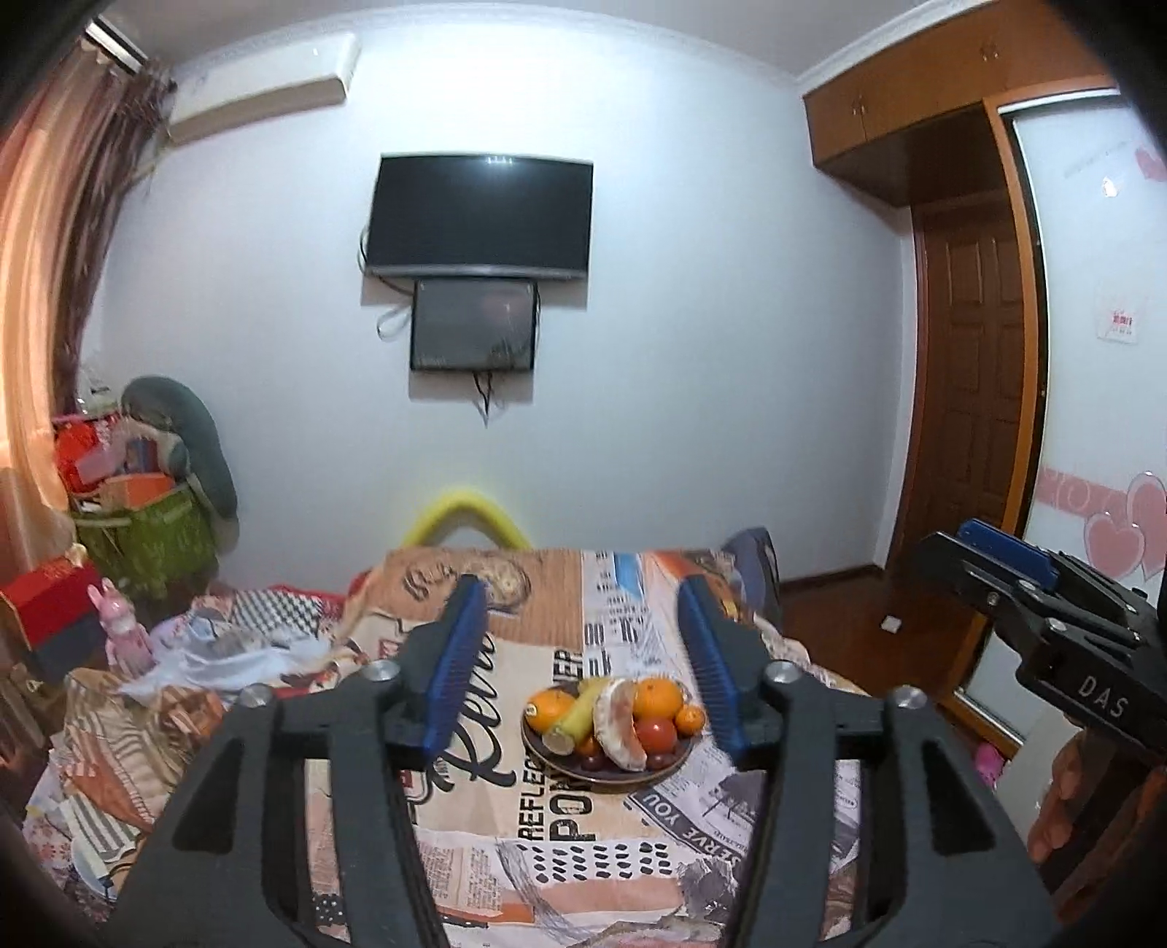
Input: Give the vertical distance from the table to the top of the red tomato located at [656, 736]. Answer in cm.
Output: approx. 4.4cm
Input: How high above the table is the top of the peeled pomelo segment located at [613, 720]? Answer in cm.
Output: approx. 9.1cm
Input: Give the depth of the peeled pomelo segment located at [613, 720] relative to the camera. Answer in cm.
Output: approx. 39.0cm
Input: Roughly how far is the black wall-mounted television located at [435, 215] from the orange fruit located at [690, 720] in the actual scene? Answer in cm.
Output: approx. 143.8cm
